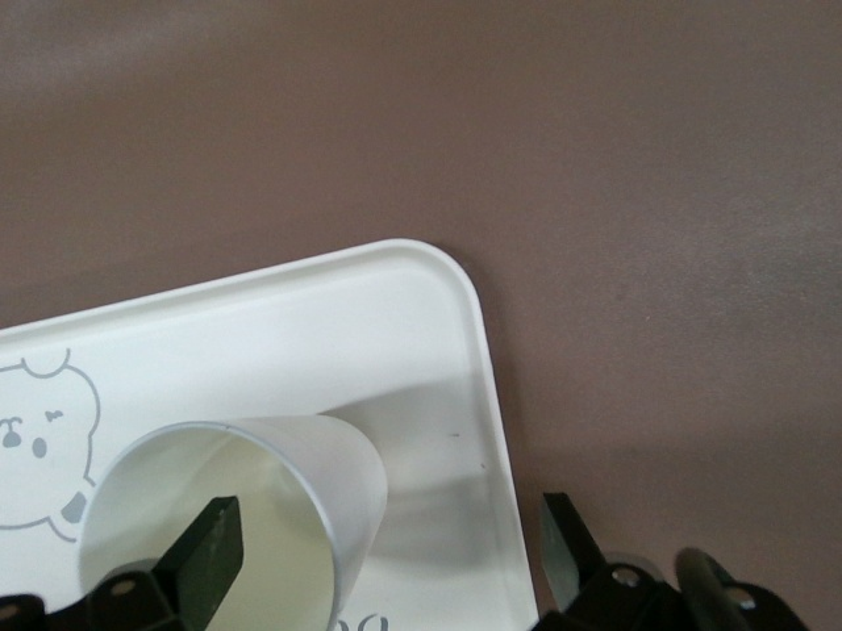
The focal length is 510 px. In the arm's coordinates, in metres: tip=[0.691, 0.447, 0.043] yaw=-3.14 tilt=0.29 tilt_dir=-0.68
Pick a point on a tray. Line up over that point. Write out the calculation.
Tray: pixel (366, 334)
Where the gripper would land: (419, 472)
Error right in the picture ~ -0.022 m
Error up in the picture ~ 0.056 m
Picture right, in the arm's axes = (cos(yaw), sin(yaw)) = (cos(-3.14), sin(-3.14)) = (-1.000, -0.002)
Picture up, in the arm's axes = (-sin(yaw), cos(yaw)) = (0.002, -1.000)
Move = error right * picture right + error up * picture up = -0.022 * (-1.000, -0.002) + 0.056 * (0.002, -1.000) = (0.022, -0.056) m
New position = tip + move = (0.691, 0.447) + (0.022, -0.056) = (0.713, 0.391) m
Length of the move = sqrt(0.022**2 + (-0.056)**2) = 0.060 m
Lined up to begin with (within 0.02 m)? 0.060 >= 0.02, so no
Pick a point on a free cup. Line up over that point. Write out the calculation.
Free cup: pixel (305, 476)
Where the gripper would land: (419, 472)
Error right in the picture ~ -0.013 m
Error up in the picture ~ 0.016 m
Picture right, in the arm's axes = (cos(yaw), sin(yaw)) = (cos(-3.14), sin(-3.14)) = (-1.000, -0.002)
Picture up, in the arm's axes = (-sin(yaw), cos(yaw)) = (0.002, -1.000)
Move = error right * picture right + error up * picture up = -0.013 * (-1.000, -0.002) + 0.016 * (0.002, -1.000) = (0.013, -0.016) m
New position = tip + move = (0.691, 0.447) + (0.013, -0.016) = (0.704, 0.431) m
Length of the move = sqrt(0.013**2 + (-0.016)**2) = 0.021 m
Lined up to begin with (within 0.02 m)? 0.021 >= 0.02, so no
